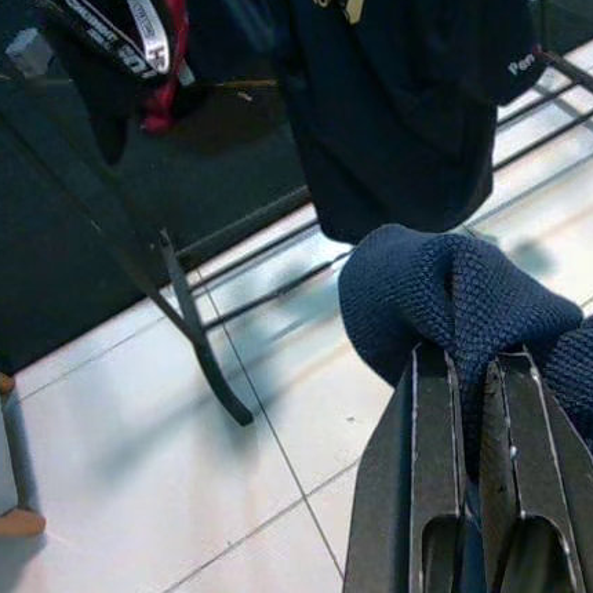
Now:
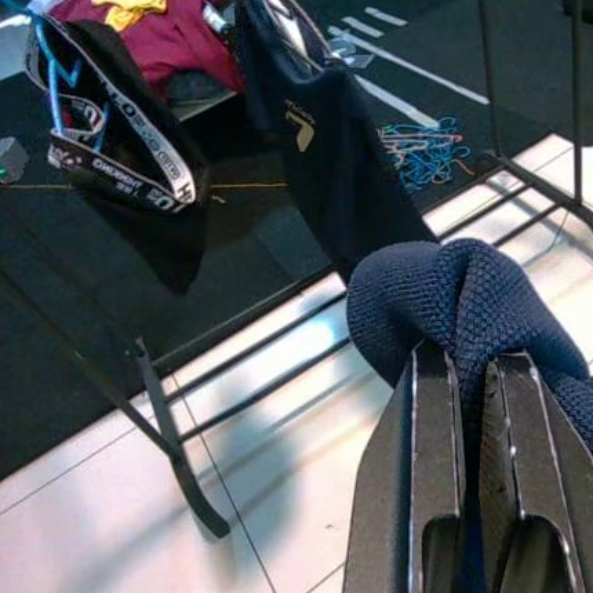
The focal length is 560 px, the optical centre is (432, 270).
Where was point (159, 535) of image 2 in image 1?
[184, 420]
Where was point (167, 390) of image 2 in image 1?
[191, 281]
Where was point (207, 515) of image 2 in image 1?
[231, 403]
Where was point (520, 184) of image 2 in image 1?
[567, 81]
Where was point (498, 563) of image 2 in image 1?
on the gripper
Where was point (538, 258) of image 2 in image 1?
[581, 163]
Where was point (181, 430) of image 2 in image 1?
[204, 320]
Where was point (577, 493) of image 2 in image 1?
on the gripper
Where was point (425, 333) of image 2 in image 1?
on the gripper
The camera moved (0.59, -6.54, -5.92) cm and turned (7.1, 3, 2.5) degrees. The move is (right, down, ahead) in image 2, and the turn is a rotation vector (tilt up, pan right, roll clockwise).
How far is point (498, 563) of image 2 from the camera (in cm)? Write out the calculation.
Same point in image 1: it moves with the camera, so can't triangulate
Depth ~ 7.1 cm
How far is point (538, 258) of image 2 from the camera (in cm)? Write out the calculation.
Same point in image 1: (581, 163)
Lens distortion: small
With the camera's turn undone = (581, 163) rotated by (-7.1, -3, -2.5) degrees = (545, 229)
Shift in y = 229 - 258 = -29 px
Pixels from centre = 229 - 270 = -41 px
Depth = (focal length * move down - pixels from centre * move ahead) / shift = (560 * (-6.54) - (-41) * (-5.92)) / (-29) = (-3662.4 - 242.72) / (-29) = -3905.12 / (-29) = 134.7 cm
